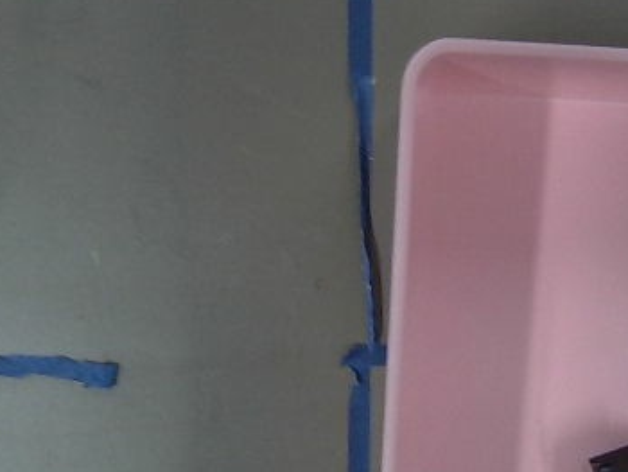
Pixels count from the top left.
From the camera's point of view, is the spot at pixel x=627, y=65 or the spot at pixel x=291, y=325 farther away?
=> the spot at pixel x=291, y=325
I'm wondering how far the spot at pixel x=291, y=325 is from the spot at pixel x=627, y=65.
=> ~6.8 in
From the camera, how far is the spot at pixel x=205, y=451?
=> ~14.4 in
